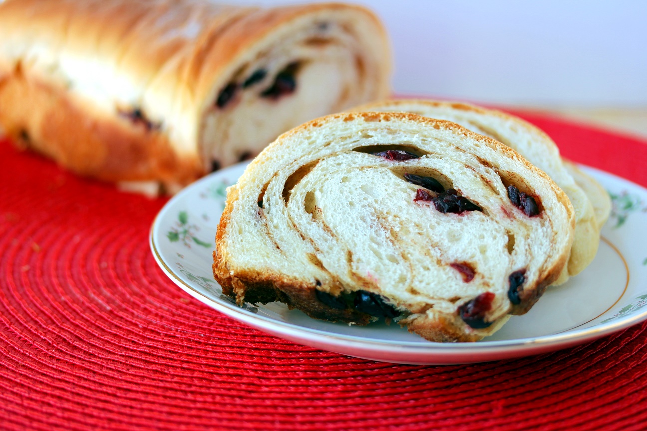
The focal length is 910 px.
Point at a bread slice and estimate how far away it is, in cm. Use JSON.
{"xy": [394, 226], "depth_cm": 28.4}
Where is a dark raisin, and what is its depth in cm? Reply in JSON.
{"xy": [454, 203], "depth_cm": 28.4}
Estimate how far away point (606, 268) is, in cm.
31.8
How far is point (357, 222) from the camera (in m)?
0.285
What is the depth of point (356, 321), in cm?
28.1
